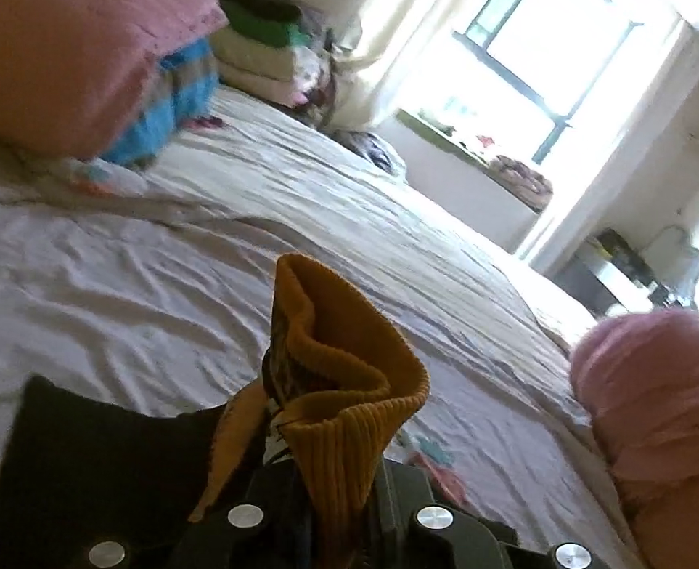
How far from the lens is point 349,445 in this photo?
0.084 m

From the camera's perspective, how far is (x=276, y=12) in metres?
1.463

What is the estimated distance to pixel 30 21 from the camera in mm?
365

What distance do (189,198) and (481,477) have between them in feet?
1.721

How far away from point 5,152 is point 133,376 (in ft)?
1.220

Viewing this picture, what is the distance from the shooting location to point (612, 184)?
2620mm

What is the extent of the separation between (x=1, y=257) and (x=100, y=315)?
12.5 cm

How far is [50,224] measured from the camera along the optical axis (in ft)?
1.347

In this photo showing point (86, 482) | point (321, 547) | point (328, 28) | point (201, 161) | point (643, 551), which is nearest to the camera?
point (321, 547)

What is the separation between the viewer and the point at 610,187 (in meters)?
2.630

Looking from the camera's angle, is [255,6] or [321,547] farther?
[255,6]

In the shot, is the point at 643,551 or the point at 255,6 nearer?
the point at 643,551

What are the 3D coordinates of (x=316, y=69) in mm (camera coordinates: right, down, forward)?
(-132, -914, 1741)

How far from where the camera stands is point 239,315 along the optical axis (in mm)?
488

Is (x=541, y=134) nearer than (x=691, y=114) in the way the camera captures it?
No

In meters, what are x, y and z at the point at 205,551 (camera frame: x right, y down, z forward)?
(-0.024, 0.044, 0.062)

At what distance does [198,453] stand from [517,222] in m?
3.015

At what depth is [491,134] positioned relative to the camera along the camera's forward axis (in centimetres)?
304.9

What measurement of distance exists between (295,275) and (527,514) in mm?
522

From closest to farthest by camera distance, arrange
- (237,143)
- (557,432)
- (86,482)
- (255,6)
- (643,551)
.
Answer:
(86,482) < (643,551) < (557,432) < (237,143) < (255,6)

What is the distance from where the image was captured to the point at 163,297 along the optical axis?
0.440 meters

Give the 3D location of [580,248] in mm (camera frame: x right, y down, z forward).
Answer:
(1683, -288, 2959)

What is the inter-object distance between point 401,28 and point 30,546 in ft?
8.732
